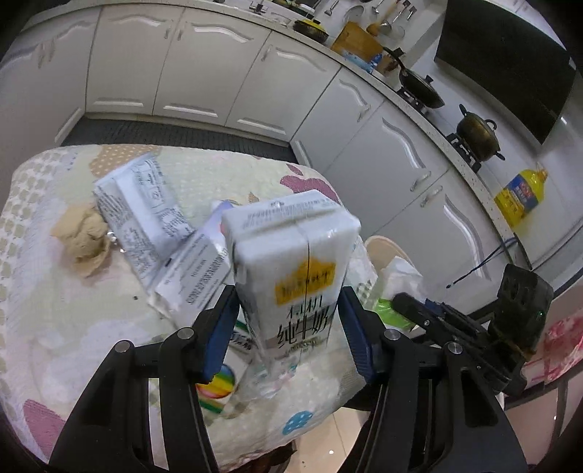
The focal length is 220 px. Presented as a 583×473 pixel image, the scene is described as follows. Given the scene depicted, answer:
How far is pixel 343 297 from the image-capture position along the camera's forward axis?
0.108 meters

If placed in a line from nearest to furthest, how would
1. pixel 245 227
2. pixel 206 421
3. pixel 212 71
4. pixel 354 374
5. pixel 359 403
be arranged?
pixel 245 227 < pixel 206 421 < pixel 354 374 < pixel 359 403 < pixel 212 71

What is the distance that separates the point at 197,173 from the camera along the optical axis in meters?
0.298

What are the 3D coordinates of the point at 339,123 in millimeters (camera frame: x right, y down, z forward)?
(269, -600, 1046)

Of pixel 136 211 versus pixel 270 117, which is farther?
pixel 270 117

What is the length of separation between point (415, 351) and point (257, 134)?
1.477m

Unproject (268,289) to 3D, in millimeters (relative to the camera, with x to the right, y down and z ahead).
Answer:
(-7, 19, 82)

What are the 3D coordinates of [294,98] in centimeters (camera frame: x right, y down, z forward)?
(4.0, -84.0, 116.4)

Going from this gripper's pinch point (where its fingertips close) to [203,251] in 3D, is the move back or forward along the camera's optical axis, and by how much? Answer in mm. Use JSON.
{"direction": "forward", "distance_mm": 63}

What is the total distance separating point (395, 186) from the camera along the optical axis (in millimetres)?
784

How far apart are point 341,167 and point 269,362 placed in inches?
41.19

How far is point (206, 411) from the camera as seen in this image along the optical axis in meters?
0.147

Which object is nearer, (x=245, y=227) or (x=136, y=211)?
(x=245, y=227)

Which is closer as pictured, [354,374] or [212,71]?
[354,374]

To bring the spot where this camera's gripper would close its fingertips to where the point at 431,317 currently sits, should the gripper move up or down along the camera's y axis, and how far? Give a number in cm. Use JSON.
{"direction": "down", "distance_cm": 3.4}

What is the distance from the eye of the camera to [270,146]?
140.0cm

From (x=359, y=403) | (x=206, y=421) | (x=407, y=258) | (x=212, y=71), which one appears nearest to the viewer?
(x=206, y=421)

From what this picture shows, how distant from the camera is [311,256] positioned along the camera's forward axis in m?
0.082

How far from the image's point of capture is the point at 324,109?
1.147 m

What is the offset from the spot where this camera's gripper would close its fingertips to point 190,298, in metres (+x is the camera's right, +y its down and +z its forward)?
(-0.087, 0.019, 0.051)

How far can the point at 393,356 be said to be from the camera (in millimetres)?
65

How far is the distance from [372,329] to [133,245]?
0.205 m

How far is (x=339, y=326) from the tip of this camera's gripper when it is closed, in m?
0.177

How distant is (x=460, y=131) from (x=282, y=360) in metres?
1.091

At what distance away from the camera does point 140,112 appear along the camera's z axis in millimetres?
920

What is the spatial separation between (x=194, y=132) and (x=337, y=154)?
0.825 metres

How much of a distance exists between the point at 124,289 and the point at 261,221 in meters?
0.184
